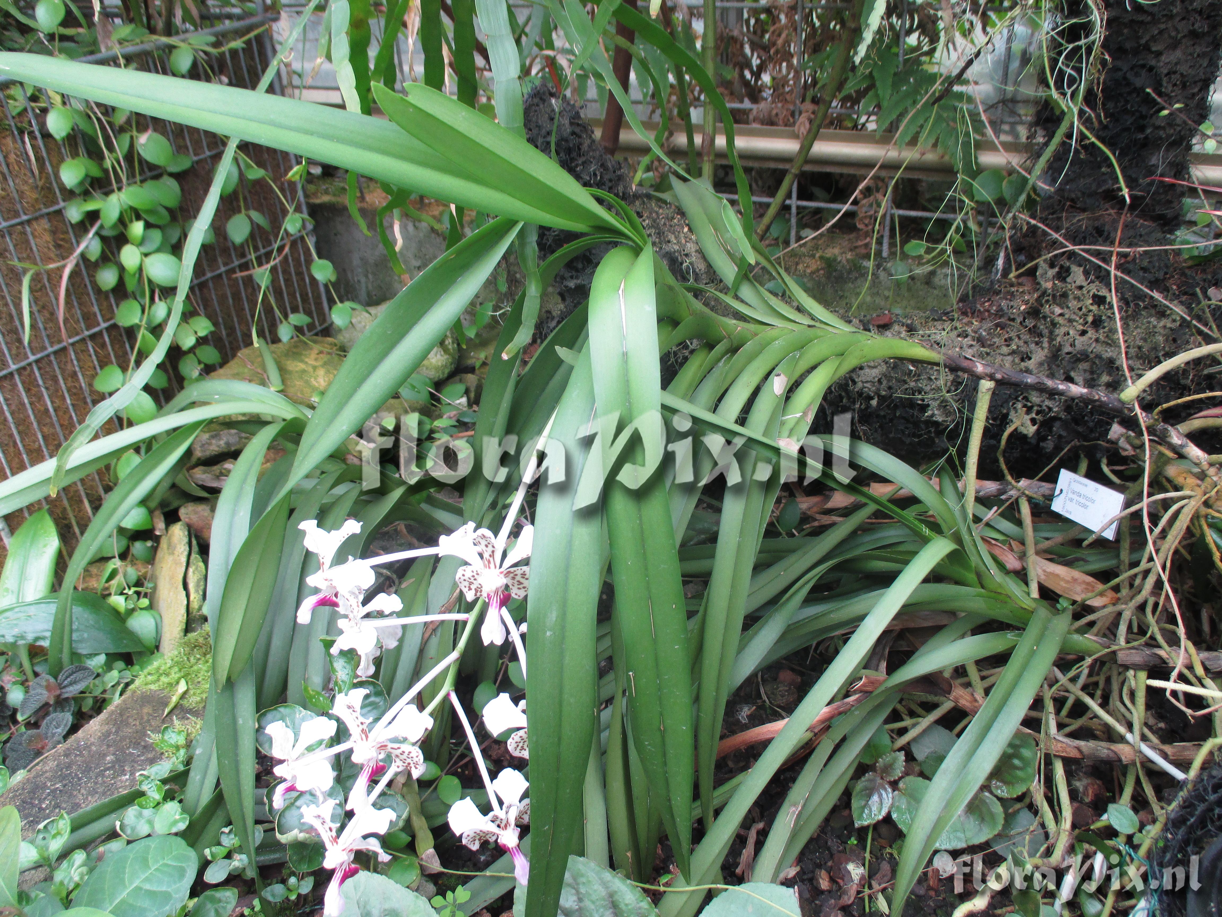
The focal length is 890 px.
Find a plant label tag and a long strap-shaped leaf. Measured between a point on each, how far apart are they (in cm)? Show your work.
Plant label tag: at (1086, 503), depth: about 68.0 cm
Long strap-shaped leaf: at (643, 542), depth: about 44.6 cm
Difference in the image plane: about 34.7 cm
Depth difference = 68.0 - 44.6 = 23.4 cm
Total distance = sqrt(difference in the image plane^2 + depth difference^2) = sqrt(34.7^2 + 23.4^2) = 41.9 cm
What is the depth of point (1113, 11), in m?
0.757
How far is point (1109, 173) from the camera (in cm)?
79.7
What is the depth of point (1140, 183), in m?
0.791
